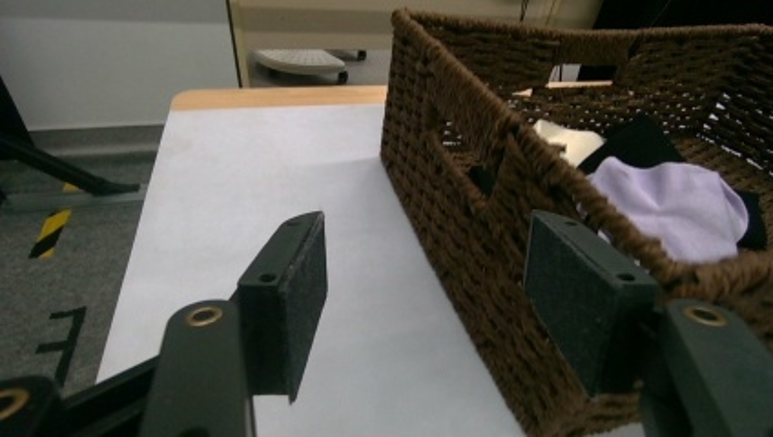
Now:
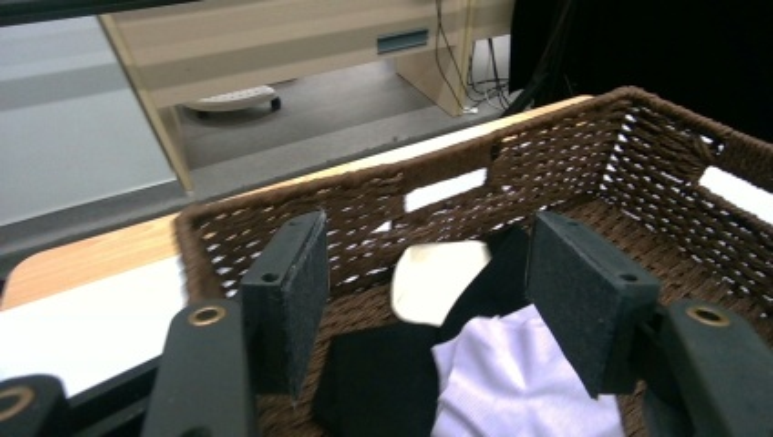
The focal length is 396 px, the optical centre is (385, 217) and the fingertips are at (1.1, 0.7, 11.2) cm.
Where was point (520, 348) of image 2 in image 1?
[653, 181]
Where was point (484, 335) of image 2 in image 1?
[622, 168]
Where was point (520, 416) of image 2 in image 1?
[651, 227]
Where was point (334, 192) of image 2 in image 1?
[505, 39]
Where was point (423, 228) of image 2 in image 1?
[558, 104]
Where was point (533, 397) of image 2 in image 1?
[664, 215]
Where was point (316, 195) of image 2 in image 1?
[492, 36]
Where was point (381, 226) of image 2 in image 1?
[525, 91]
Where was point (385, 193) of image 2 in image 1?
[540, 57]
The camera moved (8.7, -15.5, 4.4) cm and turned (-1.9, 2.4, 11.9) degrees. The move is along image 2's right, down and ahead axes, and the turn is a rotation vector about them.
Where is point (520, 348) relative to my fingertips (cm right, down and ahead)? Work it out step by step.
Same point in image 1: (653, 181)
Lens distortion: small
Without the rotation = (653, 181) rotated by (1.9, -2.4, -11.9) degrees = (617, 117)
Parallax in y = 117 - 348 = -231 px
Pixels from centre = 117 - 217 = -100 px
Depth = (focal length * move down - pixels from centre * move ahead) / parallax = (396 * (-15.5) - (-100) * 4.4) / (-231) = (-6138 - (-440)) / (-231) = -5698 / (-231) = 24.7 cm
Right of the camera = (x - centre x) * depth / focal length = (520 - 385) * 24.7 / 396 = 8.4 cm
Down from the camera = (y - centre y) * depth / focal length = (348 - 217) * 24.7 / 396 = 8.2 cm
Offset = (right, down, depth) - fingertips = (8.4, 8.2, 24.7) - (1.1, 0.7, 11.2) = (7.3, 7.5, 13.5) cm
Between the fingers? no
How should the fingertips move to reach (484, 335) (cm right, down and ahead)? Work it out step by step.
Same point in image 1: (622, 168)
Lens distortion: small
Without the rotation = (622, 168) rotated by (1.9, -2.4, -11.9) degrees = (585, 111)
Parallax in y = 111 - 335 = -224 px
Pixels from centre = 111 - 217 = -106 px
Depth = (focal length * move down - pixels from centre * move ahead) / parallax = (396 * (-15.5) - (-106) * 4.4) / (-224) = (-6138 - (-466.4)) / (-224) = -5671.6 / (-224) = 25.3 cm
Right of the camera = (x - centre x) * depth / focal length = (484 - 385) * 25.3 / 396 = 6.3 cm
Down from the camera = (y - centre y) * depth / focal length = (335 - 217) * 25.3 / 396 = 7.5 cm
Offset = (right, down, depth) - fingertips = (6.3, 7.5, 25.3) - (1.1, 0.7, 11.2) = (5.2, 6.8, 14.1) cm
Between the fingers? no
